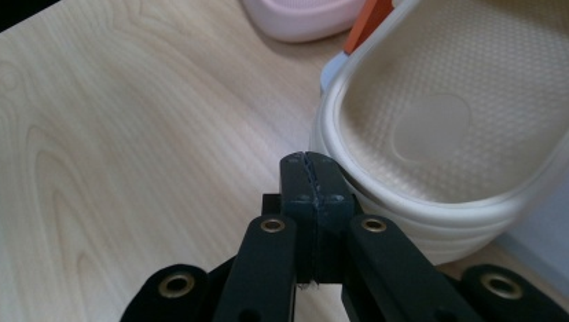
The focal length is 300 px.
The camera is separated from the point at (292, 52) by 8.2 in.
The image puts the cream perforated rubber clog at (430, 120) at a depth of 4.2 in.
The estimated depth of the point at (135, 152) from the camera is 7.3 in.
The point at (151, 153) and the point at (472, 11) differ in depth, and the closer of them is the point at (472, 11).
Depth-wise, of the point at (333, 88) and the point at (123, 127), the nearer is the point at (333, 88).
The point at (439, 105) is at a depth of 4.3 in.
